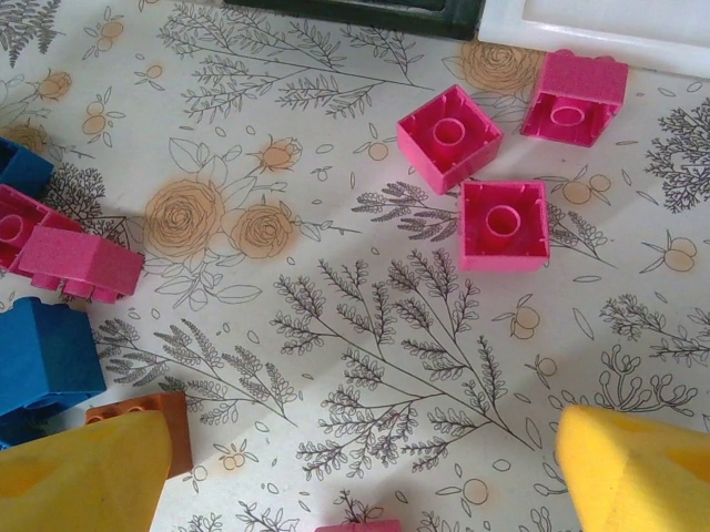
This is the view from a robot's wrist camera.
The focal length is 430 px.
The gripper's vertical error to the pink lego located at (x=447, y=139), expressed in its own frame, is 4.3 cm up.
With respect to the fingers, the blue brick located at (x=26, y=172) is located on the left.
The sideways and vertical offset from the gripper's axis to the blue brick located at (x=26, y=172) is 15.8 cm left and 2.6 cm up.
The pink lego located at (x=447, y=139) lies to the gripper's right.
